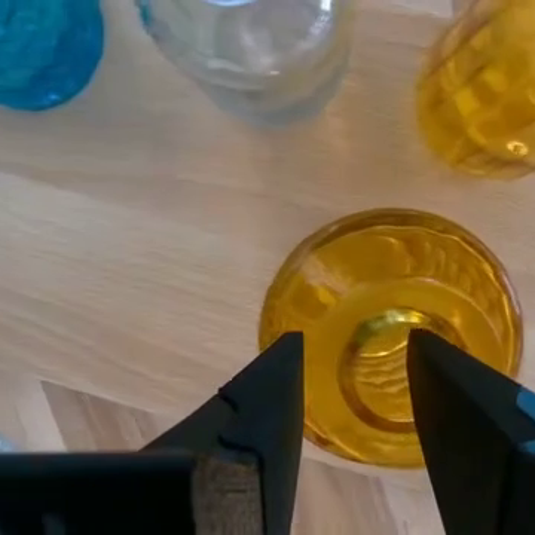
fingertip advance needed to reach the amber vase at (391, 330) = 0.7 cm.
